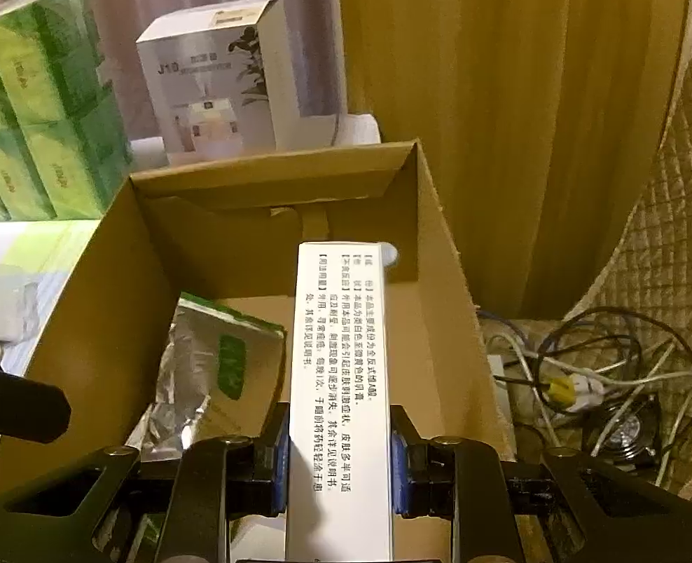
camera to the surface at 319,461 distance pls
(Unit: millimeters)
117
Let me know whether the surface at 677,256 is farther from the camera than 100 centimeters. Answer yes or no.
No
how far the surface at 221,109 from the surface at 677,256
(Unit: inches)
22.8
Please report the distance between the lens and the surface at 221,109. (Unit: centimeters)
51.0
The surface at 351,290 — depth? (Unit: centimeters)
14.6
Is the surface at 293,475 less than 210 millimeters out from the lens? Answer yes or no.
Yes
